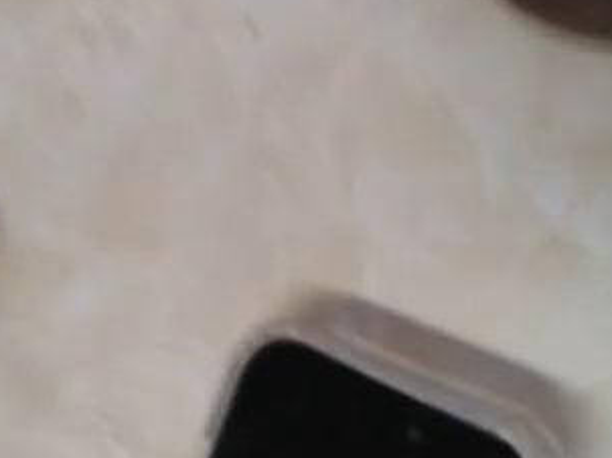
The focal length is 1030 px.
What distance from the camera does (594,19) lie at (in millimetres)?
198

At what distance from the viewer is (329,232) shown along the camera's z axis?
0.227 metres

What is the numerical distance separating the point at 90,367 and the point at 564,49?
137mm

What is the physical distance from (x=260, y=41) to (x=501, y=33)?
0.060m

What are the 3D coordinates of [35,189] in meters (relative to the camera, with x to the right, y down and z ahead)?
(-0.073, -0.011, 0.273)

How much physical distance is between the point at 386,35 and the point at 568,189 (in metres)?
0.055

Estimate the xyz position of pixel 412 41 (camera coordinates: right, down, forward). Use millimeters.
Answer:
(23, -41, 223)

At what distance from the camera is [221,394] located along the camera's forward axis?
222mm

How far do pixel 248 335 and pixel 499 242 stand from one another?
6.2 cm

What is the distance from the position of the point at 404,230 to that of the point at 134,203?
2.91 inches

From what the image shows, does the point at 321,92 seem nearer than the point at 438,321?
No

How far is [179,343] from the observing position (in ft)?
0.794

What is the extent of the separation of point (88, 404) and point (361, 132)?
0.317 ft

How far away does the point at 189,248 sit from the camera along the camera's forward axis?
245mm

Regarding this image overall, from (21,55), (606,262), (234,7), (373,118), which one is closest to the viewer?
(606,262)

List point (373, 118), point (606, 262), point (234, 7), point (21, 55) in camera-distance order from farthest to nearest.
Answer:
point (21, 55) → point (234, 7) → point (373, 118) → point (606, 262)

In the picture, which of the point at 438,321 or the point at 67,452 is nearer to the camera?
the point at 438,321

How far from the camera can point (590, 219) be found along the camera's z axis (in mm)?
199

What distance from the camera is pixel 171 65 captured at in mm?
256

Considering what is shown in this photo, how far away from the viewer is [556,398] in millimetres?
197

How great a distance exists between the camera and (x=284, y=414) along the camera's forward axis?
0.215 metres

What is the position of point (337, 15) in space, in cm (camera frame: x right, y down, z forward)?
(0.7, -4.9, 23.3)

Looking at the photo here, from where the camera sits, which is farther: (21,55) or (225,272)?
(21,55)
